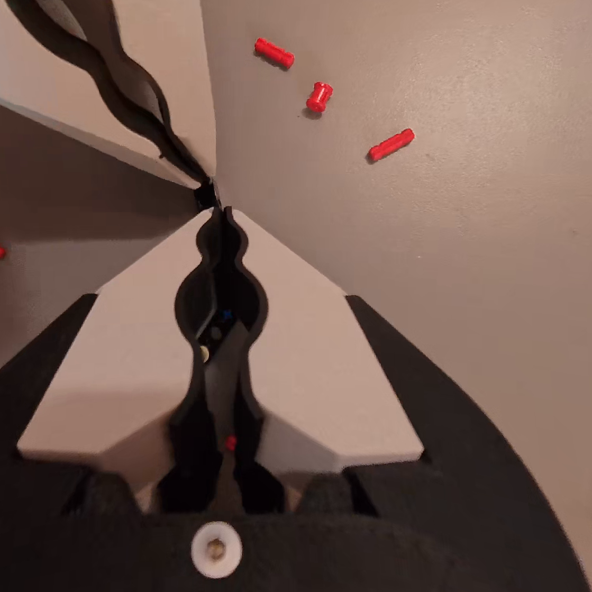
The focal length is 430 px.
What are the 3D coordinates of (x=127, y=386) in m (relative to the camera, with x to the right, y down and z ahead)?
(-0.030, 0.015, 0.071)

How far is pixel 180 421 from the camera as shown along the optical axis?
0.07 m

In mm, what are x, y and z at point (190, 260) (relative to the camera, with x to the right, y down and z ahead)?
(-28, -9, 102)

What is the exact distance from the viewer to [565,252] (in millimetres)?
157

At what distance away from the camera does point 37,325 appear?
156mm

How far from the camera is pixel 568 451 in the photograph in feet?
0.52

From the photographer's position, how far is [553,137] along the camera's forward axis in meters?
0.15

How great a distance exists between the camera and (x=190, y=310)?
0.10 meters

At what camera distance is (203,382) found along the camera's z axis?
2.96 inches

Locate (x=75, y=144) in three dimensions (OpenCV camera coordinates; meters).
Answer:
(-0.091, -0.061, 0.154)

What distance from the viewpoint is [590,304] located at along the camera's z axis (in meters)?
0.16

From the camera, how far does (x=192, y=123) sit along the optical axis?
11.1cm
